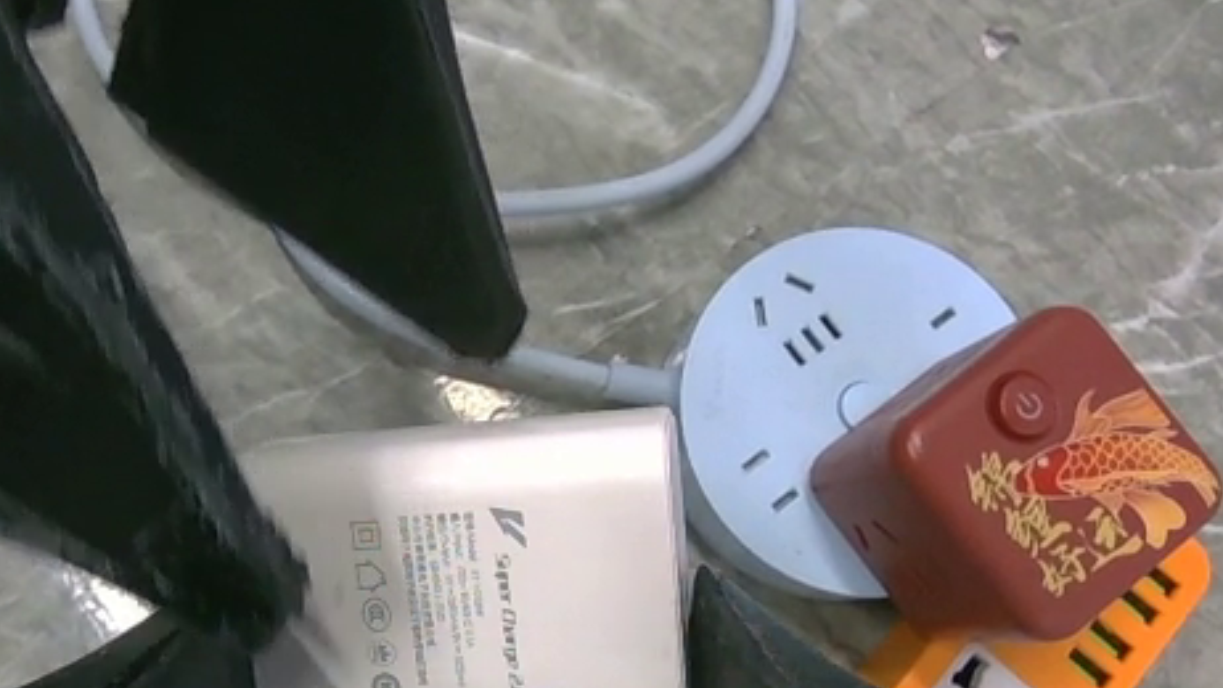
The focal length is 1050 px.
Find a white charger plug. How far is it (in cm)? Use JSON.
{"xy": [475, 583], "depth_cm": 13.1}
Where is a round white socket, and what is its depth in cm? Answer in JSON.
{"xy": [832, 395], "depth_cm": 27.6}
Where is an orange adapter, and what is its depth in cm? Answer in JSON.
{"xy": [1084, 662], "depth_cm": 26.8}
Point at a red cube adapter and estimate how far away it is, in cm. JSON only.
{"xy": [1017, 477], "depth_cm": 21.4}
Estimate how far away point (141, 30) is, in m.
0.158
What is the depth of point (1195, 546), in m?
0.275
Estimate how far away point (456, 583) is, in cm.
13.1
